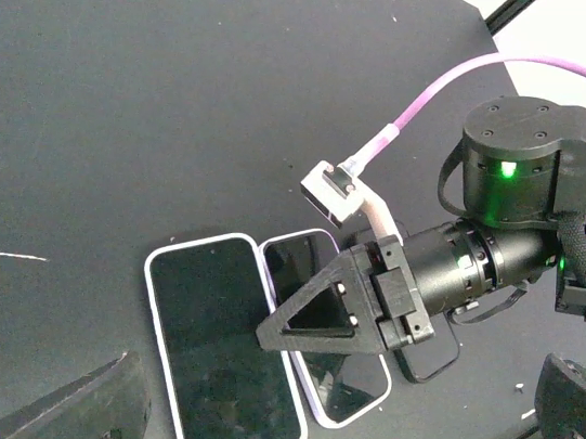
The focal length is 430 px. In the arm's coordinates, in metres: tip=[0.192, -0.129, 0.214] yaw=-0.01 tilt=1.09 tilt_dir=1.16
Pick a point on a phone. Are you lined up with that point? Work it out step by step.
Phone: pixel (234, 397)
Where the gripper would land if it went straight down: (131, 432)
Error right in the picture ≈ 0.056 m
Error up in the picture ≈ 0.025 m
Picture right, in the arm's axes = (cos(yaw), sin(yaw)) = (cos(-0.01), sin(-0.01)) = (1.000, -0.010)
Picture up, in the arm's axes = (-sin(yaw), cos(yaw)) = (0.010, 1.000)
Move = error right × picture right + error up × picture up = 0.056 × (1.000, -0.010) + 0.025 × (0.010, 1.000) = (0.056, 0.024) m
Target = tip + move = (0.192, -0.129) + (0.056, 0.024) = (0.248, -0.105) m
Distance to move = √(0.056² + 0.024²) = 0.061 m
Lined up (within 0.02 m)? 0.061 ≥ 0.02, so no
